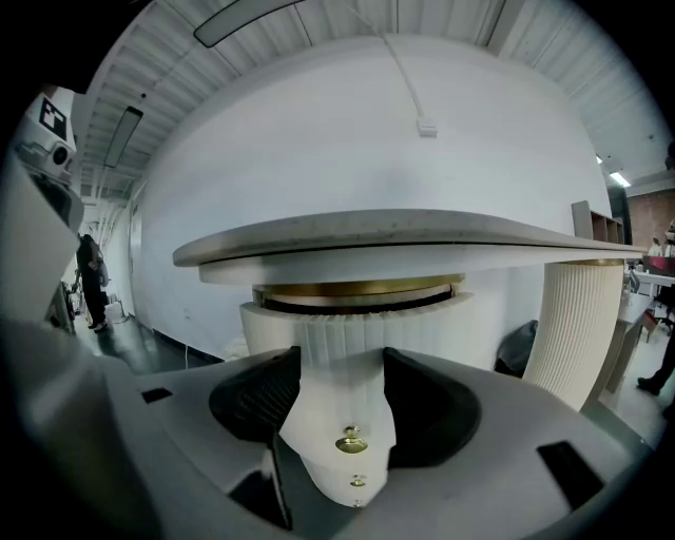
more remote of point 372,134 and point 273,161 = point 273,161
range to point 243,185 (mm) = 766
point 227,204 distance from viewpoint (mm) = 797
